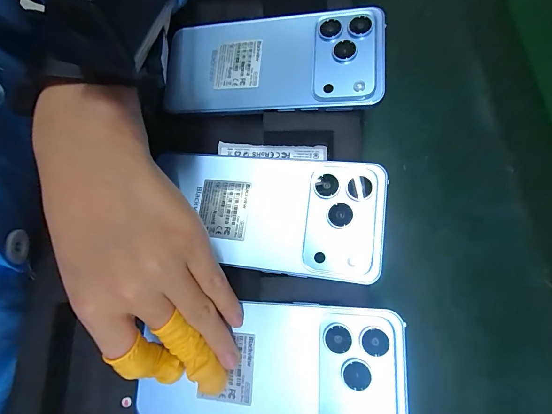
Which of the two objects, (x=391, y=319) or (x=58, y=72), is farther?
(x=391, y=319)

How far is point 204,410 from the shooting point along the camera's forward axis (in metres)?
0.184

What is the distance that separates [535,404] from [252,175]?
0.244m

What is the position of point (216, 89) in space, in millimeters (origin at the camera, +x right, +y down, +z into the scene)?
(-45, -88, 228)

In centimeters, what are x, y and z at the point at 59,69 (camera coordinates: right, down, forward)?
(-10.0, -6.3, 14.1)

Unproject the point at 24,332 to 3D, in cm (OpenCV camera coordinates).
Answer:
(-15.7, 7.9, 19.1)

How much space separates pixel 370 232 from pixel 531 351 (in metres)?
0.148

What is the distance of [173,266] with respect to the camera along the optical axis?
14.8 cm

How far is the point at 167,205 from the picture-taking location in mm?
147

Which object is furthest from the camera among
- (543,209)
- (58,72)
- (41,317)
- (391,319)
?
(543,209)

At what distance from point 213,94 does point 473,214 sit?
0.708 feet

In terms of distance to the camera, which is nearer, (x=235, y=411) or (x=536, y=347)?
(x=235, y=411)

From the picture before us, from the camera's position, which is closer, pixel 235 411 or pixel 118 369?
pixel 118 369

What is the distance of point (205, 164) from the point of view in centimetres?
21.6

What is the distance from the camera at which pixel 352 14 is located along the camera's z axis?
21.6 centimetres

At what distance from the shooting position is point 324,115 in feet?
0.699

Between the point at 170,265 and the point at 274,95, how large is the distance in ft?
0.455

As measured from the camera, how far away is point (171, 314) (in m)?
0.159

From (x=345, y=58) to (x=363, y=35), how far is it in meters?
0.021

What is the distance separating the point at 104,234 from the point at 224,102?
13.1 cm

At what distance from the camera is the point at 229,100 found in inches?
8.77

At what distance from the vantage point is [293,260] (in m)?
0.191

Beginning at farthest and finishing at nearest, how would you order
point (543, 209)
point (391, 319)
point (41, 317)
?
point (543, 209), point (41, 317), point (391, 319)
